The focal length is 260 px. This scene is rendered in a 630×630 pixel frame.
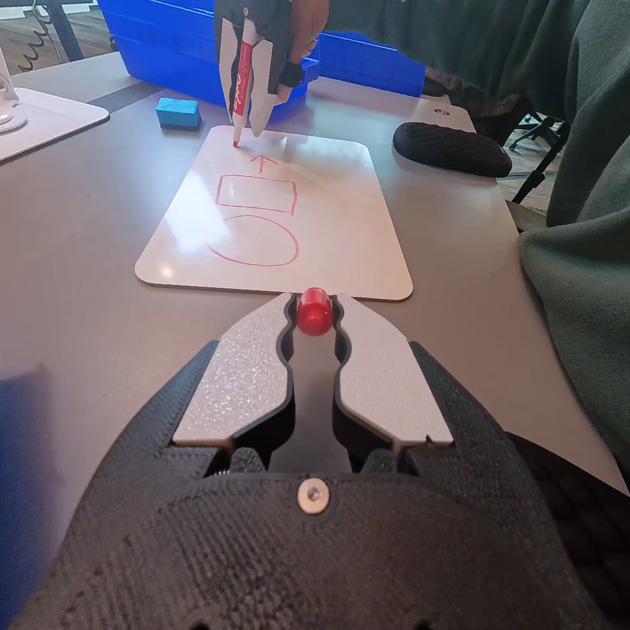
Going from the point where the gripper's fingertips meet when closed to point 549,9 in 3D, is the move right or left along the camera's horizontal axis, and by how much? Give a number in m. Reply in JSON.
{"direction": "right", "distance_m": 0.214}

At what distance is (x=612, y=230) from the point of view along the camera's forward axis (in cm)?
19.4

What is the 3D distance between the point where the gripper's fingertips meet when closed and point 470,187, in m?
0.36

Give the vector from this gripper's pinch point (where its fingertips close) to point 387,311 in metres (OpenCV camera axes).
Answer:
(0.060, 0.006, 0.072)

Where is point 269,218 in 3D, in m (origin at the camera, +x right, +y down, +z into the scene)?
(-0.047, -0.098, 0.269)

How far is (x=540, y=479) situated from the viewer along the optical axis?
135mm

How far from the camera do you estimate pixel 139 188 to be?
273 millimetres

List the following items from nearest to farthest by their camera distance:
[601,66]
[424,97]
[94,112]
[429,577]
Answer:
[429,577] → [601,66] → [94,112] → [424,97]

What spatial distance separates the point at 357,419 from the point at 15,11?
573.8cm

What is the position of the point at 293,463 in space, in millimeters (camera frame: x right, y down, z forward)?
(-11, 80, 143)

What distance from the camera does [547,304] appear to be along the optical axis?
0.23 m

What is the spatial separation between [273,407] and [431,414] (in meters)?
0.04

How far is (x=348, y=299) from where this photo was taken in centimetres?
11.9

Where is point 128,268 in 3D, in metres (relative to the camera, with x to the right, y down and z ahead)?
(-0.147, -0.037, 0.208)

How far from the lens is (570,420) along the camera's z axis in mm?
178

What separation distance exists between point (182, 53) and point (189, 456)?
1.895 ft

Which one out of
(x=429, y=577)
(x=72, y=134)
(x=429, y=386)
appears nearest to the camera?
(x=429, y=577)

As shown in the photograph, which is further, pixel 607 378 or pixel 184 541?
pixel 607 378

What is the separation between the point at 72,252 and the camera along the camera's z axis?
8.29 inches

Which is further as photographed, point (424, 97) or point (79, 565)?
point (424, 97)

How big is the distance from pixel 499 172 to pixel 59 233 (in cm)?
54.5

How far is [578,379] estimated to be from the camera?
0.629 ft

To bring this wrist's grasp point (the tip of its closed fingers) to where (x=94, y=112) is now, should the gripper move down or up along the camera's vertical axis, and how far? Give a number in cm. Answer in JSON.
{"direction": "up", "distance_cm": 26.3}

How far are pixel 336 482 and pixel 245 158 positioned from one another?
380 millimetres

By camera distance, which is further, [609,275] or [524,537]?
[609,275]

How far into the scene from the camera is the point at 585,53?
225 millimetres

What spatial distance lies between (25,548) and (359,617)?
0.16m
